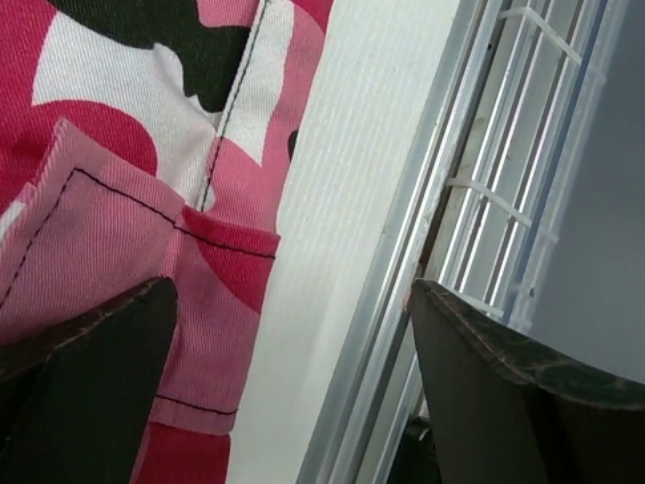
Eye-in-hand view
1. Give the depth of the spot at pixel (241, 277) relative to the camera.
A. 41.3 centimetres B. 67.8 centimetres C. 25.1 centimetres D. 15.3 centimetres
D
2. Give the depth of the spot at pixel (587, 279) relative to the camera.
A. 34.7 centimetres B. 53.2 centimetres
A
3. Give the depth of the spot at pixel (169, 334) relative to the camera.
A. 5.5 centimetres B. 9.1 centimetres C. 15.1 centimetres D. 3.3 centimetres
C
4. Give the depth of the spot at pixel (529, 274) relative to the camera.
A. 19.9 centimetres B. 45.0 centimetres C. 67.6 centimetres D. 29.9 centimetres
D
